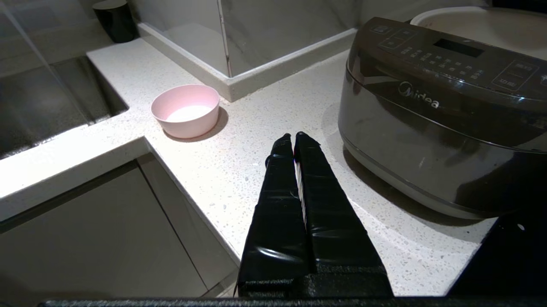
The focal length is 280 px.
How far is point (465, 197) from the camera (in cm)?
28.4
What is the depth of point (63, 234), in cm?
50.3
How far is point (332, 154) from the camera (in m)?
0.441
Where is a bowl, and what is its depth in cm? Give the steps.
Location: (185, 105)
Opposite edges: (151, 111), (218, 111)
Apparent size = 218 - 151 = 67 px
Real size ≈ 12.2 cm
Depth = focal length · real size / apparent size = 280 · 12.2 / 67 = 51.0 cm
